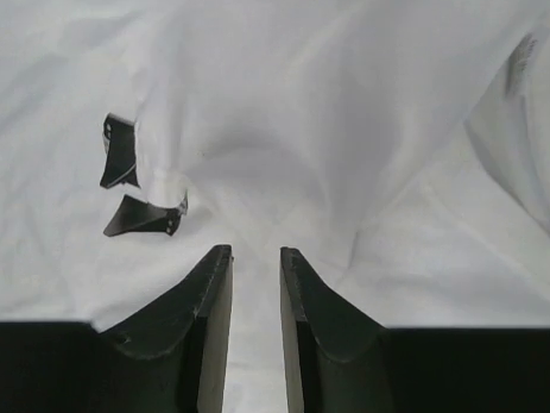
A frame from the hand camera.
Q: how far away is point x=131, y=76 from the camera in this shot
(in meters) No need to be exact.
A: Its depth is about 0.26 meters.
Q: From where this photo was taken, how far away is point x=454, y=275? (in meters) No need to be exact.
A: I'd say 0.23 meters.
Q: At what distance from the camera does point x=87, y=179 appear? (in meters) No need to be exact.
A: Looks like 0.30 meters.
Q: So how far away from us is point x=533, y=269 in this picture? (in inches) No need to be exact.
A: 8 inches from the camera.
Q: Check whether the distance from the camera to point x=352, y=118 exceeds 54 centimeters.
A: no
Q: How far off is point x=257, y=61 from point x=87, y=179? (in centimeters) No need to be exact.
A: About 14 centimeters, straight-line.
